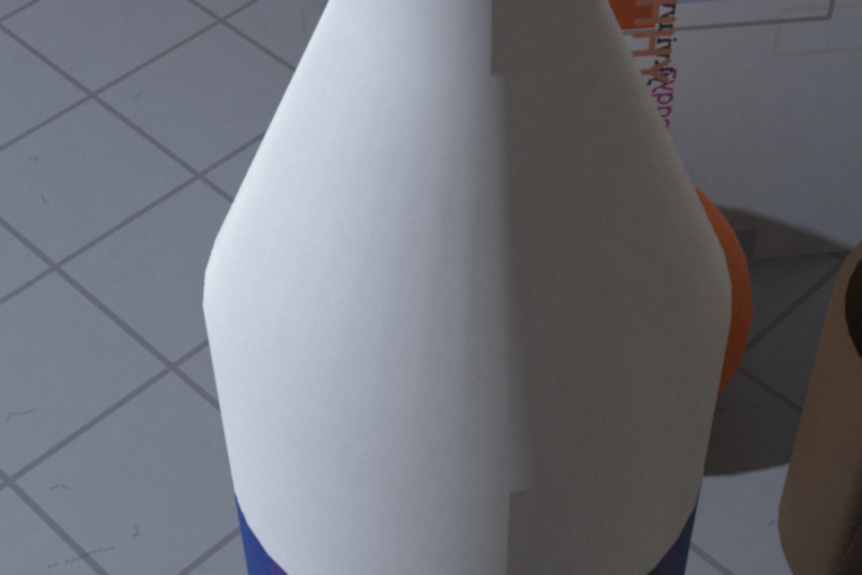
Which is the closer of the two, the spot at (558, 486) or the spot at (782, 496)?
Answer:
In this photo, of the spot at (558, 486) and the spot at (782, 496), the one closer to the camera is the spot at (558, 486).
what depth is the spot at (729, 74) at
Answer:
In camera coordinates, the spot at (729, 74) has a depth of 43.8 cm.
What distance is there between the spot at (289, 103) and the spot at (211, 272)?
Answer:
A straight line from the spot at (289, 103) to the spot at (211, 272) would be 3.4 cm long.
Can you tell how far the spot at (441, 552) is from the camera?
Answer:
The camera is separated from the spot at (441, 552) by 22.0 cm.
